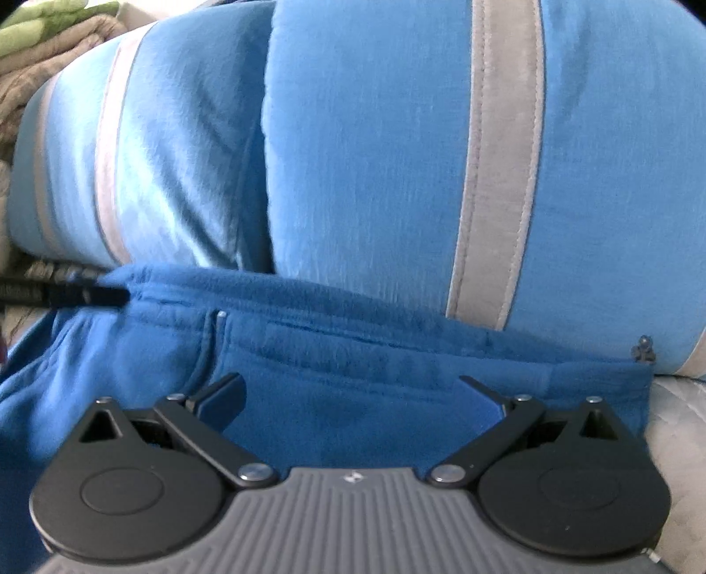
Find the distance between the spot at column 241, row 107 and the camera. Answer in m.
0.206 metres.

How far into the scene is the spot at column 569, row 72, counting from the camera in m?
0.113 metres.

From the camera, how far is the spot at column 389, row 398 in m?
0.178 metres.

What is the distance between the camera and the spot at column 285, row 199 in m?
0.226 metres.

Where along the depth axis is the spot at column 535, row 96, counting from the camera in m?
0.127 metres.

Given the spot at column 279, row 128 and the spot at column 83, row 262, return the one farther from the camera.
The spot at column 83, row 262.

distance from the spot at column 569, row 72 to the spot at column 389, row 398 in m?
0.211 metres.

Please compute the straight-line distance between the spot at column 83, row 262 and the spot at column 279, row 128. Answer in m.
0.375 metres.

